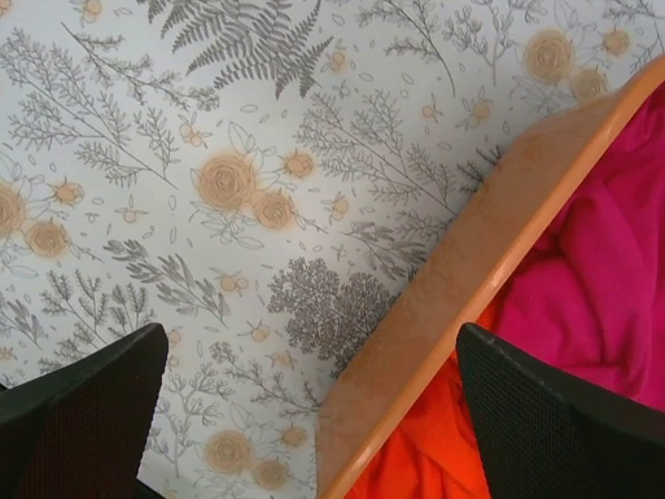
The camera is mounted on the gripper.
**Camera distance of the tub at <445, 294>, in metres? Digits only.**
0.285

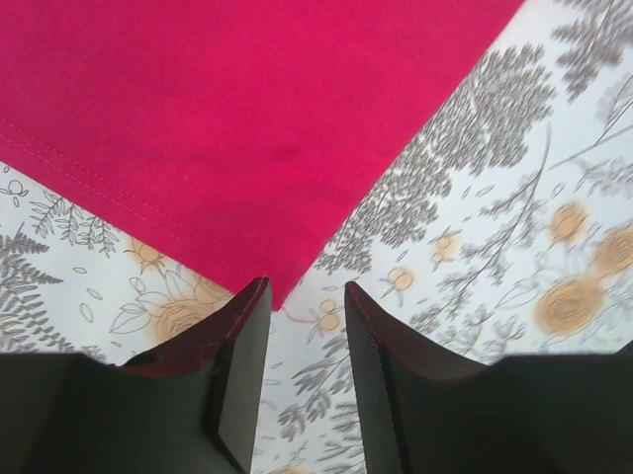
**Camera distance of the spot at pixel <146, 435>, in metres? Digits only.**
0.047

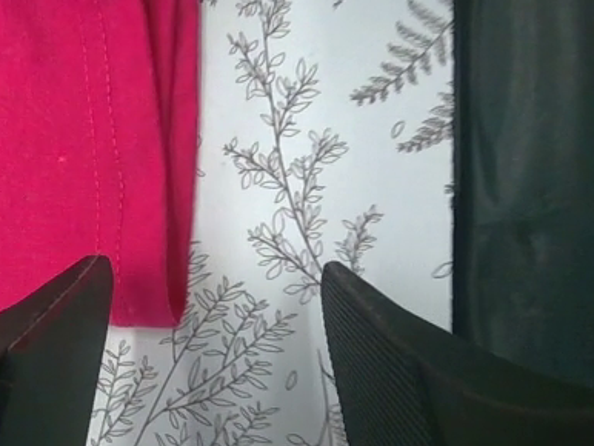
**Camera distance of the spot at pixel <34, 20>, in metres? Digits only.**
0.167

